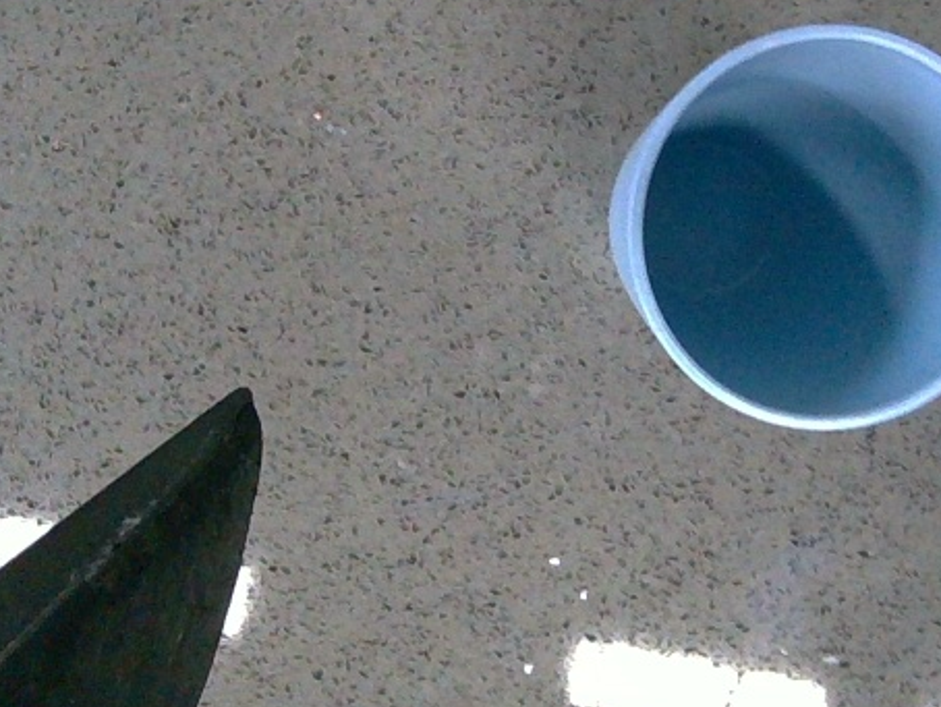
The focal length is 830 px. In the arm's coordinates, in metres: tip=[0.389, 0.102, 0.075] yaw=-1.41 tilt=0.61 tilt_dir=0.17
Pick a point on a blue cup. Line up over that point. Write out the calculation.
Blue cup: pixel (819, 212)
Going straight down, the gripper lands at: (546, 359)
Offset right in the picture ~ 0.079 m
Offset up in the picture ~ 0.045 m
Picture right, in the arm's axes = (cos(yaw), sin(yaw)) = (cos(-1.41), sin(-1.41)) = (0.160, -0.987)
Picture up, in the arm's axes = (-sin(yaw), cos(yaw)) = (0.987, 0.160)
Move = offset right * picture right + offset up * picture up = 0.079 * (0.160, -0.987) + 0.045 * (0.987, 0.160) = (0.057, -0.071) m
New position = tip + move = (0.389, 0.102) + (0.057, -0.071) = (0.446, 0.031) m
Distance to move = sqrt(0.057**2 + (-0.071)**2) = 0.091 m
Lined up before the move (within 0.02 m)? 0.091 >= 0.02, so no
